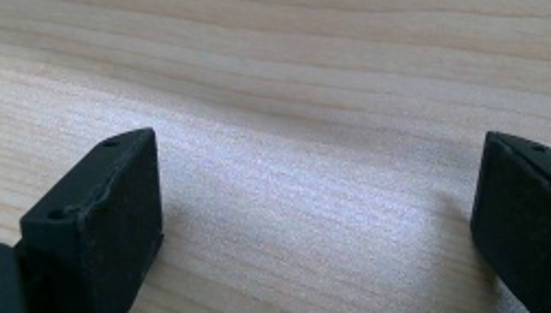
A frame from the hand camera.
Q1. Depth of pixel (510, 51) from the viewer?
A1. 0.128 m.

Q2. How far off is pixel (490, 123) from whoever took this picture?
A2. 0.117 m.

Q3. I need to know which of pixel (270, 279) and pixel (44, 29) is farther from the camera.
A3. Pixel (44, 29).

Q4. If I'm looking through this camera, how far away is pixel (403, 112)?
A4. 0.119 m.

